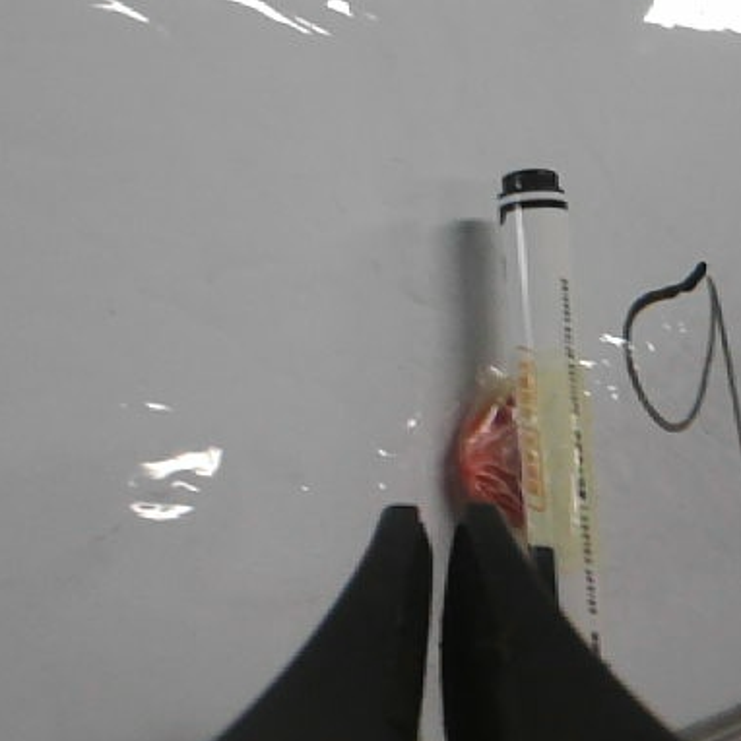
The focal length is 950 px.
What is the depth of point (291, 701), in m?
0.073
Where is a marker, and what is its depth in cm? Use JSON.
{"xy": [549, 400], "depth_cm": 20.7}
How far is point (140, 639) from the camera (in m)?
0.183
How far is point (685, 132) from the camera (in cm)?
27.4
